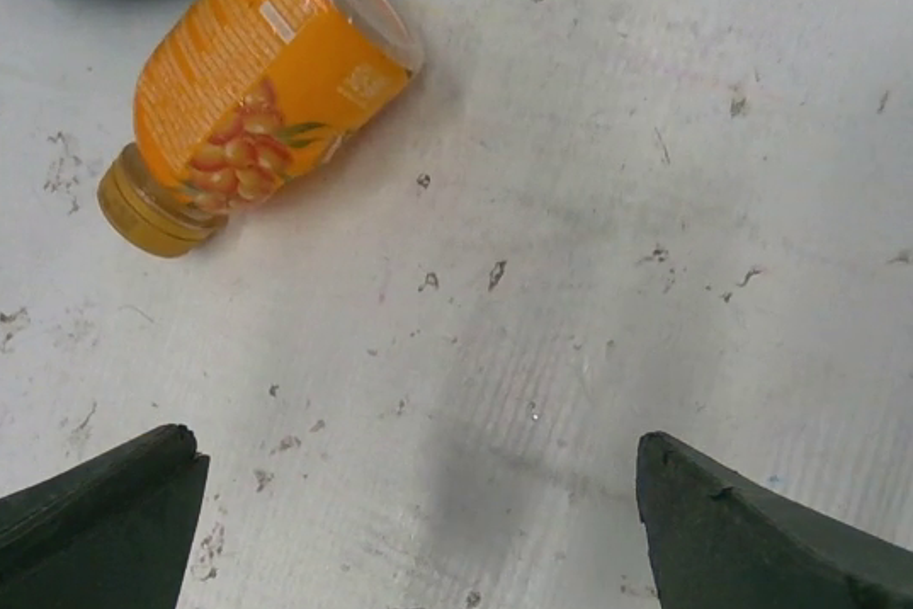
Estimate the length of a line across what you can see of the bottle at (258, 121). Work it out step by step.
Physical span ≈ 5.7 cm
Opposite edges: (172, 31), (306, 171)
Span in the image = sqrt((306 - 172)^2 + (171 - 31)^2) = 194 px
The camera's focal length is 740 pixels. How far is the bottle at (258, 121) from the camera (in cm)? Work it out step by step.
Distance from the camera = focal length * physical span / span in the image = 740 * 5.7 / 194 = 21.7 cm
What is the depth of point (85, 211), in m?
0.305
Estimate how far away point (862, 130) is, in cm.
22.9
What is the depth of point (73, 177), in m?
0.308
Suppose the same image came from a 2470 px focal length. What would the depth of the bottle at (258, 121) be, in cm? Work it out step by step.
Distance from the camera = focal length * physical span / span in the image = 2470 * 5.7 / 194 = 72.6 cm
